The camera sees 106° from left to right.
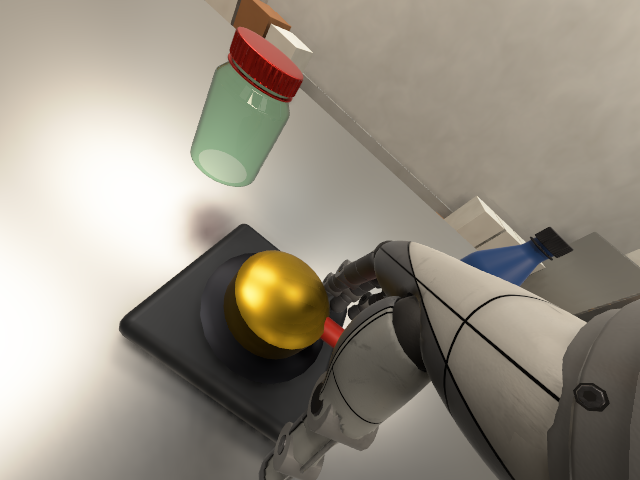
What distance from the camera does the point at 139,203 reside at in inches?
7.90

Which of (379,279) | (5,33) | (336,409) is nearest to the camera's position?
(336,409)

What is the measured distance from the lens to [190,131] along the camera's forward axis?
293 mm

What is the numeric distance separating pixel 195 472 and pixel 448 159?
373.9 centimetres

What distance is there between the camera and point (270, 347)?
0.15 m

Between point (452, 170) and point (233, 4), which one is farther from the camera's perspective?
point (452, 170)

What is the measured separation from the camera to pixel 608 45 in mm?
2293

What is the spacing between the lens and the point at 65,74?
235mm

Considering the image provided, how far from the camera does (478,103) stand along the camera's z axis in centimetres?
281.0

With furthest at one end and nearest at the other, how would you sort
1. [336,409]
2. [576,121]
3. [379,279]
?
[576,121], [379,279], [336,409]

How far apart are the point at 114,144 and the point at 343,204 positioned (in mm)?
300

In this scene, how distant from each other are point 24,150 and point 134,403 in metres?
0.20

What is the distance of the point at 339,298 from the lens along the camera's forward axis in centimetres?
21.5

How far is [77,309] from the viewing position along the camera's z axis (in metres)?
0.14

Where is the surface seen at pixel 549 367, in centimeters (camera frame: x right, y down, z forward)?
(4.3, 2.4, 4.5)

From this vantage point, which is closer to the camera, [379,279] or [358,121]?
[379,279]

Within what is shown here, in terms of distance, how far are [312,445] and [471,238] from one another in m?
3.36

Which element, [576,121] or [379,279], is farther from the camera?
[576,121]

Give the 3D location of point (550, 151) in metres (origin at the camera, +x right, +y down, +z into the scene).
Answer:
(2.701, -1.037, 2.826)

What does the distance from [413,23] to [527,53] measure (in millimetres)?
1211

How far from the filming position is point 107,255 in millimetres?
165

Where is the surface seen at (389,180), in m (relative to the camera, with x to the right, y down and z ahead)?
(0.189, -0.161, 0.654)

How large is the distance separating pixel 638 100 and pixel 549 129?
0.68 meters
